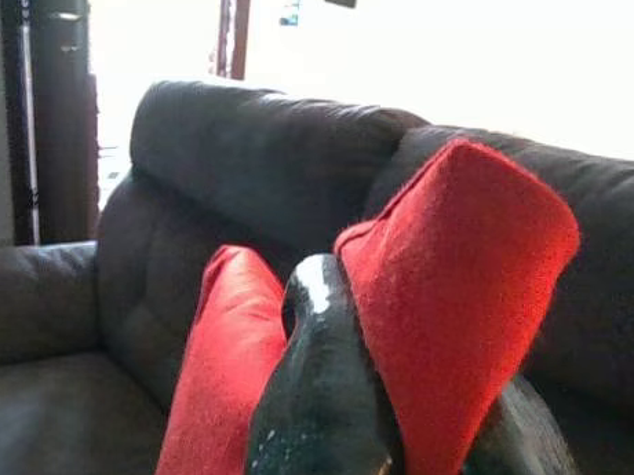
Q: Which is more close to camera, the surface at (26, 273) or the surface at (244, 362)?
[A] the surface at (244, 362)
[B] the surface at (26, 273)
A: A
Q: Which is more close to camera, the surface at (88, 413) or the surface at (83, 307)?
[A] the surface at (88, 413)
[B] the surface at (83, 307)
A: A
Q: For this image, determine the depth of the surface at (13, 365).
[A] 88.9 cm
[B] 40.7 cm
A: A
Q: How far does the camera sit from the surface at (170, 123)?
[A] 172.1 cm
[B] 90.5 cm
A: B
Q: Estimate the camera's range to the surface at (14, 313).
[A] 49.0 cm
[B] 164.8 cm
[C] 89.9 cm
A: C
